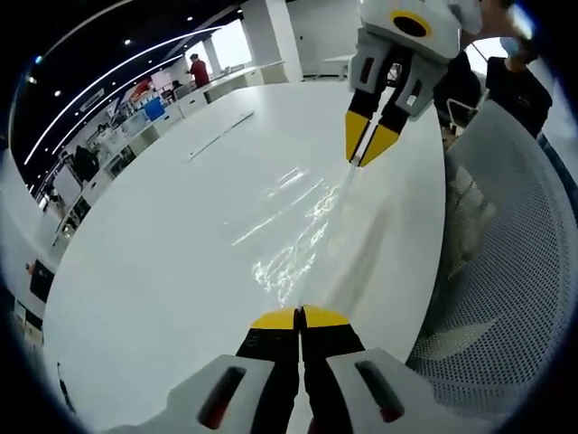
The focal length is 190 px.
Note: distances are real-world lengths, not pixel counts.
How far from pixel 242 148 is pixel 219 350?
1.310 ft

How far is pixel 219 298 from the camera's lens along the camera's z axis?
7.91 inches

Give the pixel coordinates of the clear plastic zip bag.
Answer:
[302, 235]

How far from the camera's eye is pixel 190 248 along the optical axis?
0.259 m

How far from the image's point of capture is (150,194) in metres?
0.396

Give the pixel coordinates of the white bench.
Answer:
(163, 262)

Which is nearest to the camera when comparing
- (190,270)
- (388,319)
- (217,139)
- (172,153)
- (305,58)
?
(388,319)

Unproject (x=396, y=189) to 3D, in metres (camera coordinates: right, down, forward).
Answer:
(0.154, -0.041, 0.254)

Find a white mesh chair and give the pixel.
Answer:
[506, 262]

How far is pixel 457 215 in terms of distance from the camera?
0.202 m

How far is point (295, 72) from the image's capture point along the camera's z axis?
348.3cm

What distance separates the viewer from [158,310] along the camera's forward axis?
197 millimetres

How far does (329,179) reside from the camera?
0.293 meters

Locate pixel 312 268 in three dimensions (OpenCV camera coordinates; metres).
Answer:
(0.021, 0.057, 0.206)

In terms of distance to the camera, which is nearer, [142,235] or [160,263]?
[160,263]

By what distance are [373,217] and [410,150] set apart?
0.644ft

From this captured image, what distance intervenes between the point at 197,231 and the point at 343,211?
0.734ft

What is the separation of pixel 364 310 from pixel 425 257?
0.098 metres

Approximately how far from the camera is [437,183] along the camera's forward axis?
0.245 meters

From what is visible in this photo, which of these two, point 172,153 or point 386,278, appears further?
point 172,153
